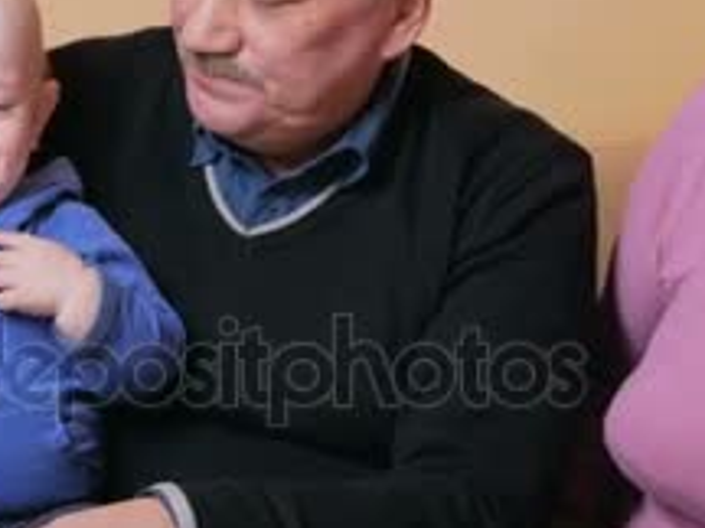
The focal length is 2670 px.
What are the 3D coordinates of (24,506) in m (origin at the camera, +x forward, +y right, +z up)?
(2.10, -0.26, -0.19)

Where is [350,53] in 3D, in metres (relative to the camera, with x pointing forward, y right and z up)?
(2.11, 0.00, 0.17)

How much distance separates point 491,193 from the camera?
2.14 metres

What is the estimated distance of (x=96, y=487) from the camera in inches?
85.1

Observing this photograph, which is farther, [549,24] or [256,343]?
[549,24]

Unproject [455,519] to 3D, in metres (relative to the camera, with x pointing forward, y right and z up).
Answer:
(2.01, 0.08, -0.19)

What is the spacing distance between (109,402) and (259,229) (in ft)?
0.61

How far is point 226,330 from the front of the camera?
214 cm

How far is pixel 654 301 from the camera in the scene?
218 cm

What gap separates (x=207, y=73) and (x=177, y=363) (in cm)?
23

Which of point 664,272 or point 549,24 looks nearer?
point 664,272

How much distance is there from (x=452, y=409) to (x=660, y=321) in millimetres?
197

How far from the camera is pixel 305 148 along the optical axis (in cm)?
216

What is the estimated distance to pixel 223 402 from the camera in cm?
215

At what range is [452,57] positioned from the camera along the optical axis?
2827 millimetres

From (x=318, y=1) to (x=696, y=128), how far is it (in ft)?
1.10

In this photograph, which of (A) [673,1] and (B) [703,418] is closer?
(B) [703,418]

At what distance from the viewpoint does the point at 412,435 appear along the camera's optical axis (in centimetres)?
209

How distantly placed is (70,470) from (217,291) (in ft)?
0.61

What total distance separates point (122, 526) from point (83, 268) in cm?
26

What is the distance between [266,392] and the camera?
7.00ft
